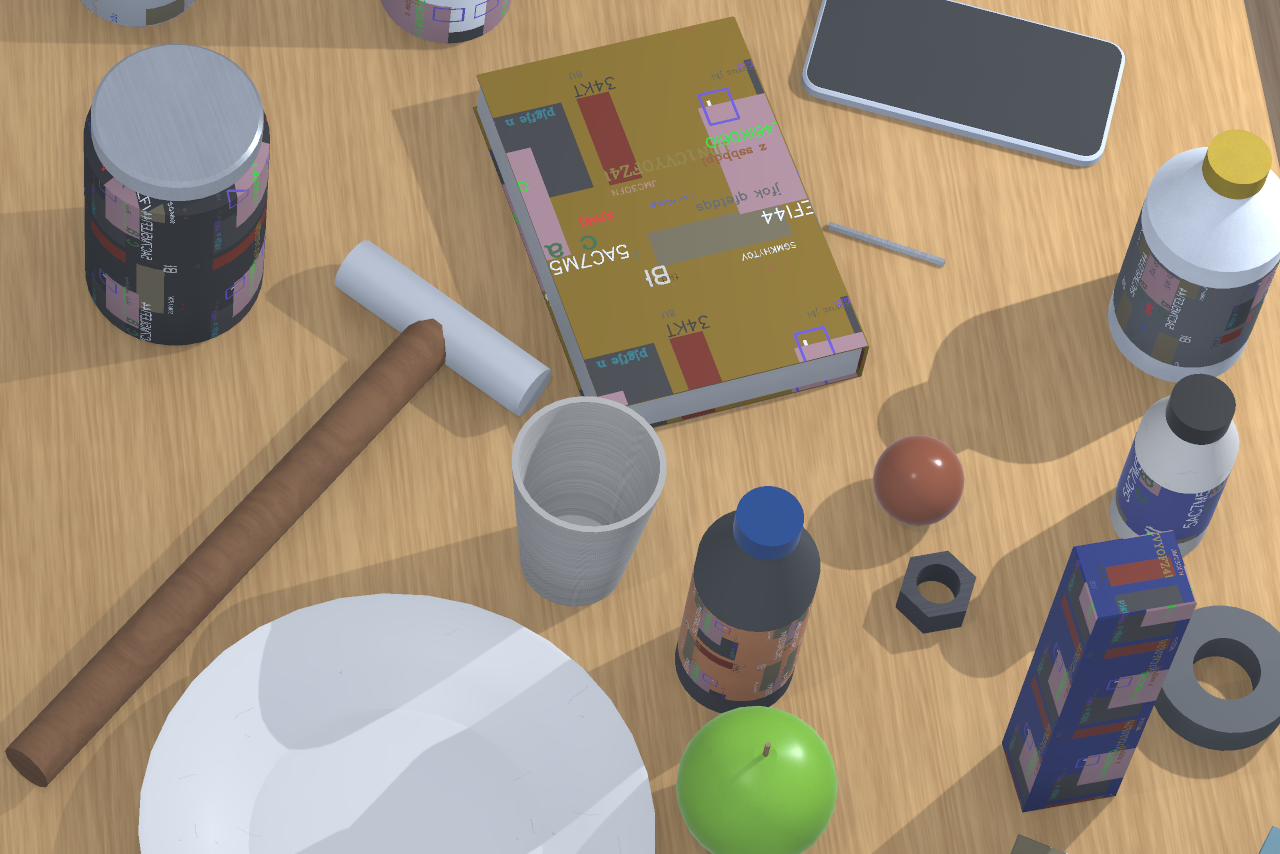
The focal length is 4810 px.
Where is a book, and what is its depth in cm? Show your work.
Location: (669, 225)
Opposite edges: (536, 275), (799, 176)
Size in the image = √((799 − 536)² + (275 − 176)²) = 281 px
Actual size ≈ 13.7 cm
Depth = focal length × actual size / size in the image = 4810 × 13.7 / 281 = 234.5 cm
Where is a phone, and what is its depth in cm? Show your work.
Location: (968, 73)
Opposite edges: (814, 30), (1113, 108)
Size in the image = √((1113 − 814)² + (108 − 30)²) = 309 px
Actual size ≈ 15.3 cm
Depth = focal length × actual size / size in the image = 4810 × 15.3 / 309 = 238.2 cm
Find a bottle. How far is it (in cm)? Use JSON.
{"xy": [1199, 260], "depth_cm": 222.7}
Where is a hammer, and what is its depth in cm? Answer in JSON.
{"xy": [286, 492], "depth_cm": 221.3}
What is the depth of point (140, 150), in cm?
215.9
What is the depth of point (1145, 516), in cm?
224.0
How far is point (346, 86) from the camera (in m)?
2.356
